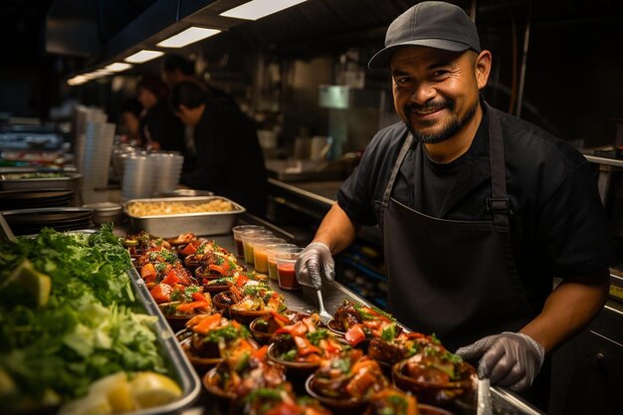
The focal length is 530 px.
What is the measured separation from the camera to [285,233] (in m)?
3.35

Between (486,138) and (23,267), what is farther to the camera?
(486,138)

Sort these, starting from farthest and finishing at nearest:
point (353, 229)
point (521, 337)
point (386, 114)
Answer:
1. point (386, 114)
2. point (353, 229)
3. point (521, 337)

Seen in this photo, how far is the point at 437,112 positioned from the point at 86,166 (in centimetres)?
354

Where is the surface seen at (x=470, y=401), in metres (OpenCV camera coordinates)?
(0.45, 0.55, 1.49)

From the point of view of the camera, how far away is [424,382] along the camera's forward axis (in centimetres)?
145

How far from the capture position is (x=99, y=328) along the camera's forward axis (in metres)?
1.47

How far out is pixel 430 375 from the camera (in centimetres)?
148

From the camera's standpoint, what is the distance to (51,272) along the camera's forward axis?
1632mm

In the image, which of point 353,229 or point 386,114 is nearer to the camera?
point 353,229

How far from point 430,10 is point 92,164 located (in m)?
3.52

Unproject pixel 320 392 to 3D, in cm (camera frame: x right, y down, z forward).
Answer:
(3, 50, 143)

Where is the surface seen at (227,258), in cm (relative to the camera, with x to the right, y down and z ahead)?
(-42, 26, 264)

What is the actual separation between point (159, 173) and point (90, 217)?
1.04m

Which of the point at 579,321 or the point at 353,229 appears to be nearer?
the point at 579,321

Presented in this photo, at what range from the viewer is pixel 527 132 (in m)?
2.27

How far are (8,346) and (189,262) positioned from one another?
139cm

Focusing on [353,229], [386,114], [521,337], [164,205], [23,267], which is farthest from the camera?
[386,114]

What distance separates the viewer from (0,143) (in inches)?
348

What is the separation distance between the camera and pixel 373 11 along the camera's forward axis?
552cm

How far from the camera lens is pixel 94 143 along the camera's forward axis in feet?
15.2

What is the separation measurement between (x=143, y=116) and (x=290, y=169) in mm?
2678

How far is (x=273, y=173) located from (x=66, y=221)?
3741 millimetres
